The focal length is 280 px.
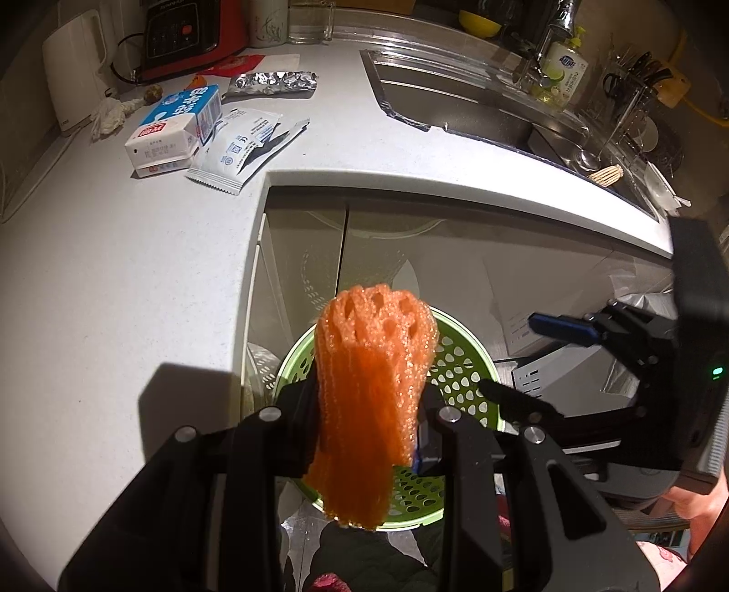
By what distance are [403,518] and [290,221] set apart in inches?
13.03

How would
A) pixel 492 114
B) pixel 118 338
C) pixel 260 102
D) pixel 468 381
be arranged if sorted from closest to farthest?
pixel 118 338
pixel 260 102
pixel 468 381
pixel 492 114

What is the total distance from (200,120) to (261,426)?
0.25m

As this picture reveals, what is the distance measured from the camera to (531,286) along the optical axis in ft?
1.40

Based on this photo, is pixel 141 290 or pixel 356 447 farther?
pixel 141 290

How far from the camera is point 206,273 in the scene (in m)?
0.15

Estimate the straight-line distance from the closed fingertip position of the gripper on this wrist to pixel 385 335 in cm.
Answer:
5.8

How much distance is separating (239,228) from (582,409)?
99.1cm

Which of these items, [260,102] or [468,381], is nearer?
[260,102]

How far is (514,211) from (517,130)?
1.849 feet

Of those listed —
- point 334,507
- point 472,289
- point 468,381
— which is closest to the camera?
point 334,507

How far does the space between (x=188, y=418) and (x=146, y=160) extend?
210mm

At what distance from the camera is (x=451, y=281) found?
394 millimetres

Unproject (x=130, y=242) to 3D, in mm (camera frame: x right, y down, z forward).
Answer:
(-167, -40, 152)

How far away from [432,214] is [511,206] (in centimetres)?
8.3

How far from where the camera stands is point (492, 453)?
0.06 m

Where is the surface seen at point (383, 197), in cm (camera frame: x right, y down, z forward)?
(2.3, -8.9, 24.0)

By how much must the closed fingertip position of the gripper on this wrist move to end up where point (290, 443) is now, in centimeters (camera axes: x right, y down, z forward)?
(-1.9, 0.6, -6.1)

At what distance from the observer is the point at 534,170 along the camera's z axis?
264mm

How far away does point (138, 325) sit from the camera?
128 mm

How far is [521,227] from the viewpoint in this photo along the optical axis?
28.1 cm

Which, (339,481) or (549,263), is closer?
(339,481)

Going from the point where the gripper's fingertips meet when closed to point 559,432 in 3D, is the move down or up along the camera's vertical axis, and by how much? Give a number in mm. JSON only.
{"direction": "down", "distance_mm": 31}

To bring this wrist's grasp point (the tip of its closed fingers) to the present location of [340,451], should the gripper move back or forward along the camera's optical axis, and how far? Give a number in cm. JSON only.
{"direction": "back", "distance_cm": 6.0}

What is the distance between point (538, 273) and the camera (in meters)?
0.38

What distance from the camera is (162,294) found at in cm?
13.9

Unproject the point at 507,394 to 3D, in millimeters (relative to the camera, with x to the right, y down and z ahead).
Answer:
(85, 56, 137)
